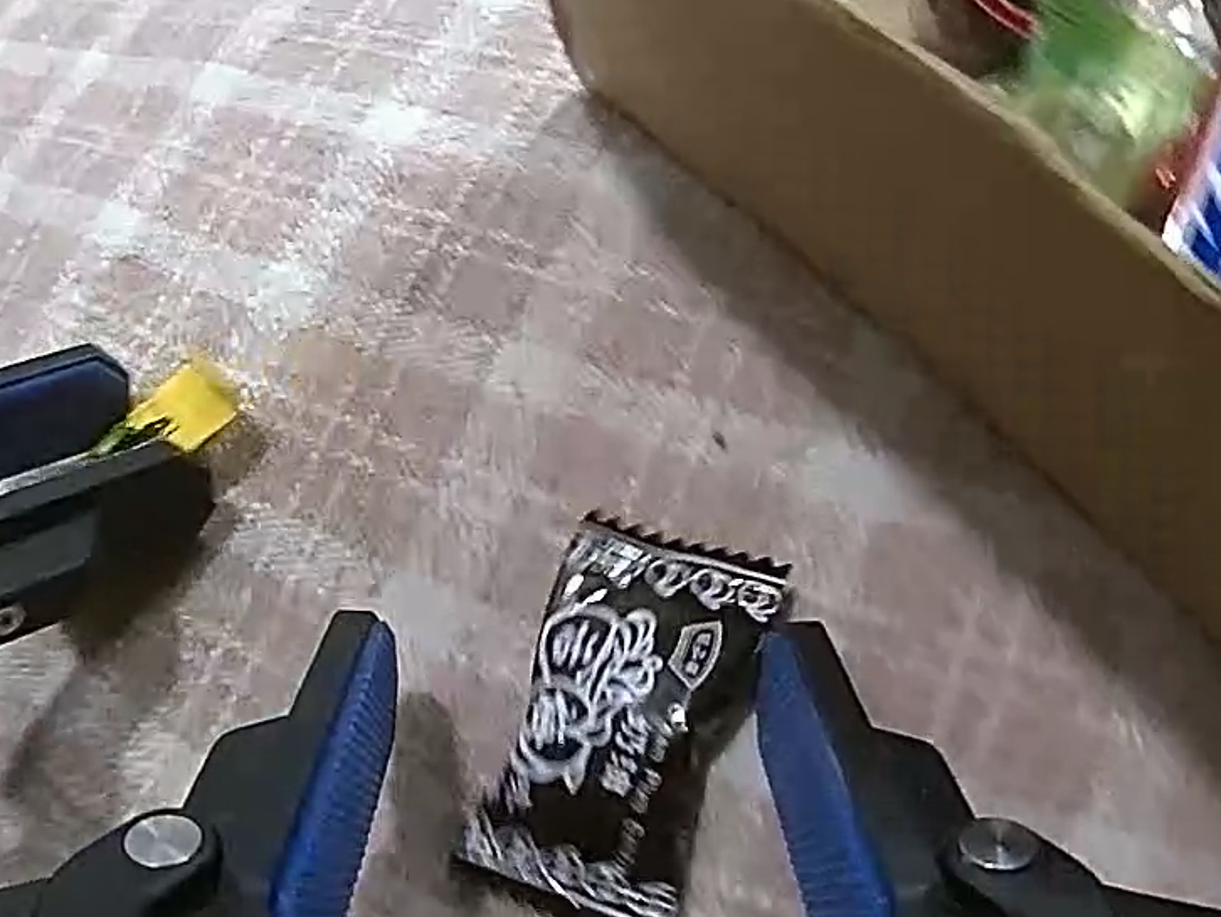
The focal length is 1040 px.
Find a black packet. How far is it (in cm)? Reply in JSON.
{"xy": [655, 628], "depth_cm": 12.3}
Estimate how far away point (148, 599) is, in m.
0.151
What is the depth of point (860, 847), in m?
0.079
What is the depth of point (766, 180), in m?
0.137
